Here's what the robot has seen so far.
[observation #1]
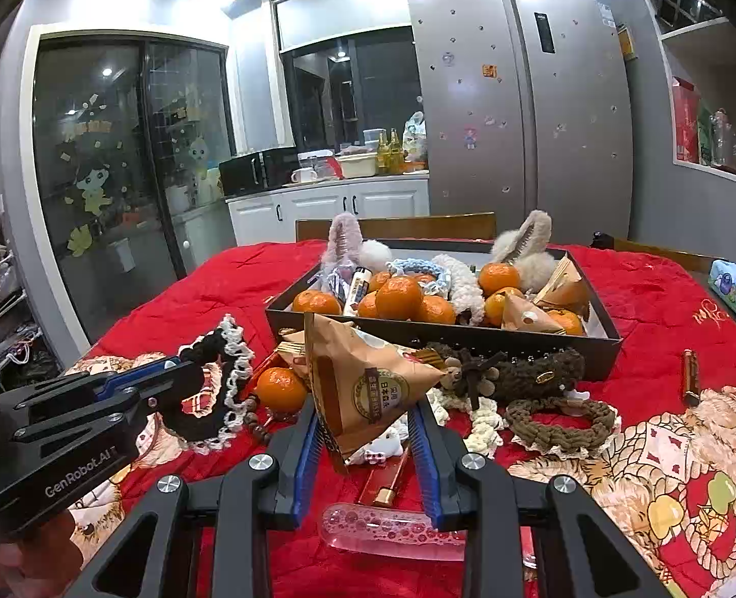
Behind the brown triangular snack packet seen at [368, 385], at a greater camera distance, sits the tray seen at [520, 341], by 11cm.
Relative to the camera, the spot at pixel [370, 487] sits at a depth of 15cm.
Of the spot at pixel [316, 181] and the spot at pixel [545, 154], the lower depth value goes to the spot at pixel [545, 154].
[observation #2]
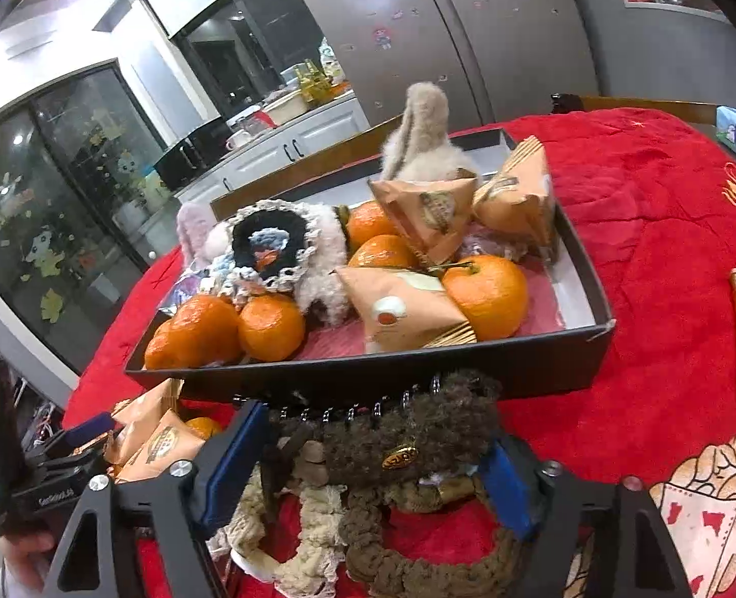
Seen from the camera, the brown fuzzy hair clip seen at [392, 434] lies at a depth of 9cm.
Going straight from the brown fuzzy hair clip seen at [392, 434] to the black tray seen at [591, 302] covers 9cm.
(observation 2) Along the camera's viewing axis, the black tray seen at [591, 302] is 9cm out.
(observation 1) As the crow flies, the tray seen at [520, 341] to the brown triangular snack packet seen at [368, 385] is 15cm.
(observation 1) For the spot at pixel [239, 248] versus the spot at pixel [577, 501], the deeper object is the spot at pixel [239, 248].
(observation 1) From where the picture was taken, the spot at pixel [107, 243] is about 117cm away.
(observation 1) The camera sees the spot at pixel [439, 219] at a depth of 74cm.
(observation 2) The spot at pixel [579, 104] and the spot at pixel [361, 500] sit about 58cm from each other.
